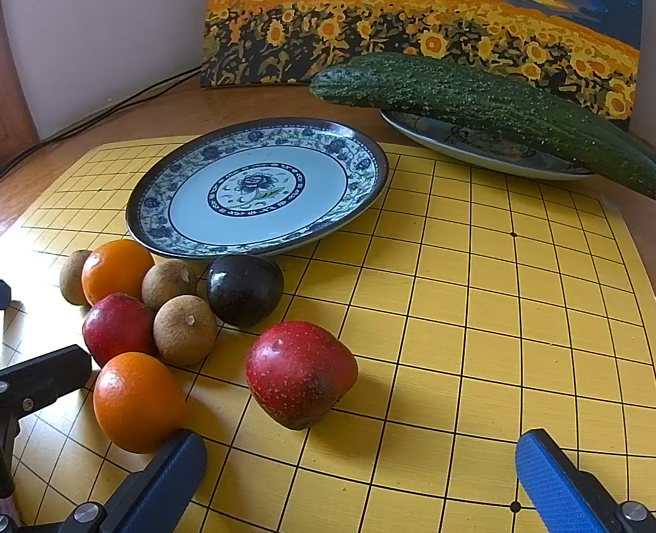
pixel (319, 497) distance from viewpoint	10 cm
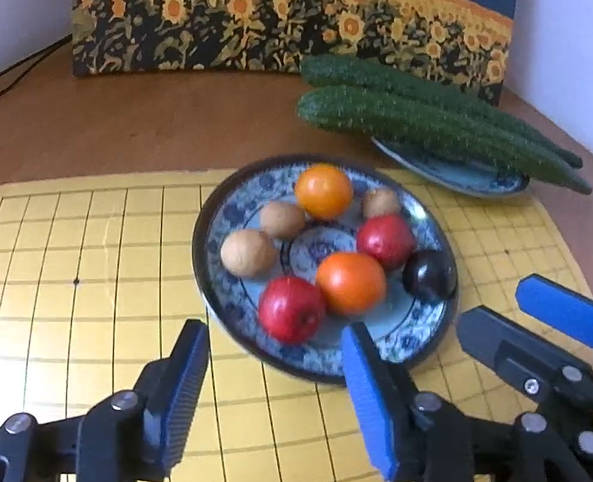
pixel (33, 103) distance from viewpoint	26 cm
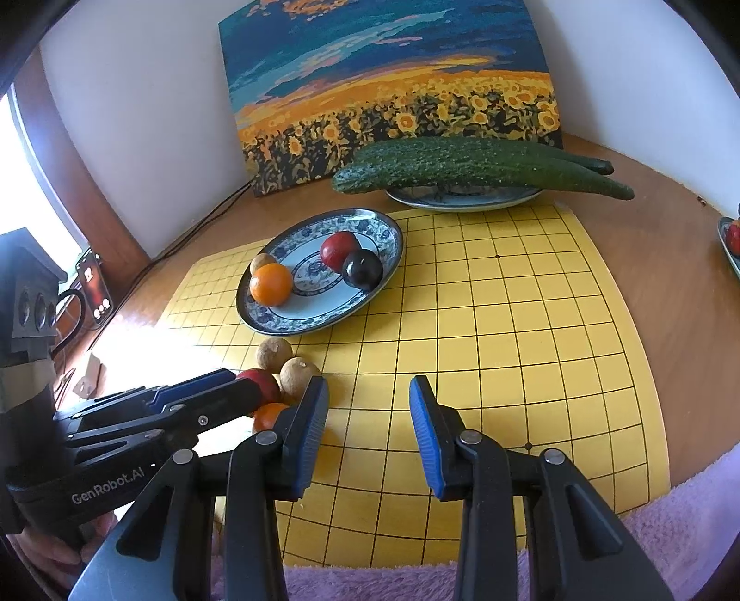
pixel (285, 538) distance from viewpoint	11 cm
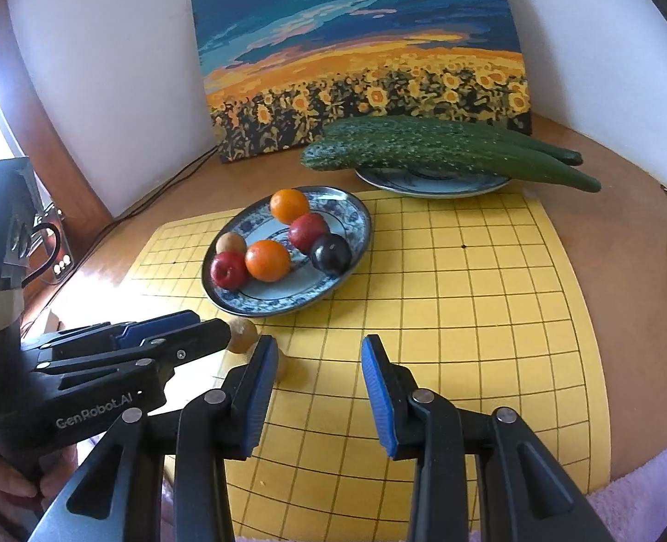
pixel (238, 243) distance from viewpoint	23 cm
